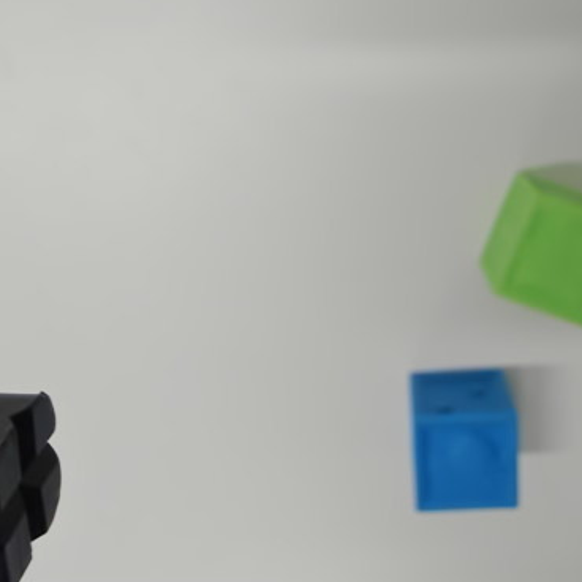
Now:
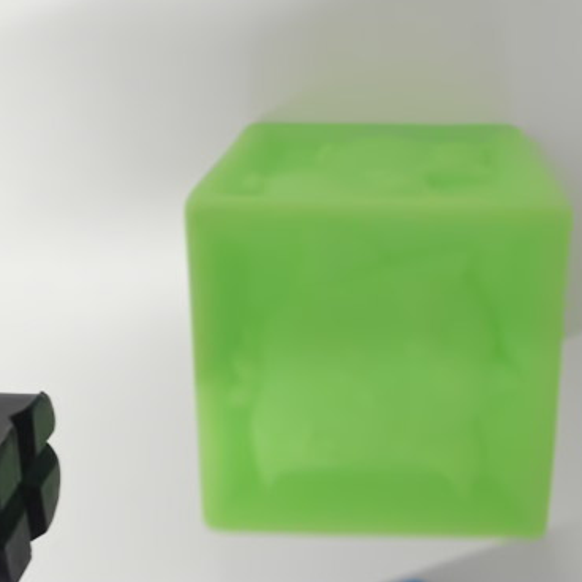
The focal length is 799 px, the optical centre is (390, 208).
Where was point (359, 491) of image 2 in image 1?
[544, 297]
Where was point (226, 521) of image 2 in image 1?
[500, 293]
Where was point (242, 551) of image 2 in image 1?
[443, 332]
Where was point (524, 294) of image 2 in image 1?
out of view
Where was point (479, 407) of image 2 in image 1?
out of view
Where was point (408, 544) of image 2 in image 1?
[508, 351]
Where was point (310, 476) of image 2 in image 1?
[531, 287]
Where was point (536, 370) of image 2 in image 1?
out of view
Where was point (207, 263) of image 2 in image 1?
[532, 212]
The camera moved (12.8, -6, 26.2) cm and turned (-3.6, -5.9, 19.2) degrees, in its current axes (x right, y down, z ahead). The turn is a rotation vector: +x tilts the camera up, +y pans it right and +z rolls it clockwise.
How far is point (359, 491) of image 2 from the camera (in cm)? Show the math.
Same point in image 1: (544, 297)
Lens distortion: small
With the camera's turn undone = (544, 297) rotated by (3.6, 5.9, -19.2) degrees = (642, 178)
Shift in y = 178 - 491 = -313 px
Pixels from centre = 178 - 208 = -30 px
Depth = (focal length × move down - pixels from centre × move ahead) / shift = (799 × (-6) - (-30) × 26.2) / (-313) = (-4794 - (-786)) / (-313) = -4008 / (-313) = 12.8 cm
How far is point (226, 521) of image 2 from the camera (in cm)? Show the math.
Same point in image 1: (500, 293)
Lens distortion: small
With the camera's turn undone = (500, 293) rotated by (3.6, 5.9, -19.2) degrees = (597, 189)
Shift in x = 597 - 226 = 371 px
Pixels from centre = 597 - 390 = 207 px
Depth = (focal length × move right - pixels from centre × move ahead) / shift = (799 × 12.8 - 207 × 26.2) / 371 = (10227.2 - 5423.4) / 371 = 4803.8 / 371 = 12.9 cm
